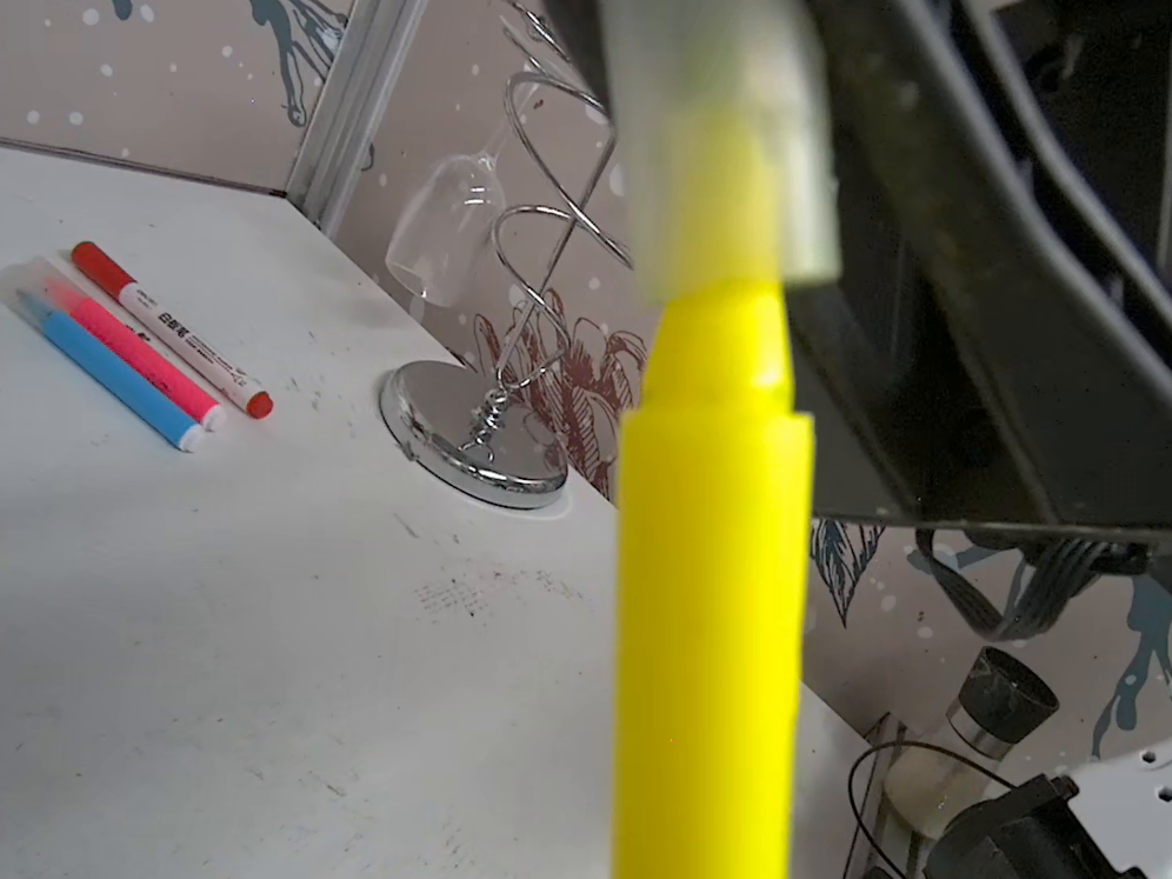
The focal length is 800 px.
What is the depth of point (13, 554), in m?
0.323
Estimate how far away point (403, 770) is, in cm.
36.1
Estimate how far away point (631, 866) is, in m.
0.061
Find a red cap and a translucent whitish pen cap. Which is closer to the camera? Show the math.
Red cap: at (100, 268), depth ≈ 47.3 cm
Translucent whitish pen cap: at (712, 44), depth ≈ 5.2 cm
Compare the depths: 5.2 < 47.3
Closer: translucent whitish pen cap
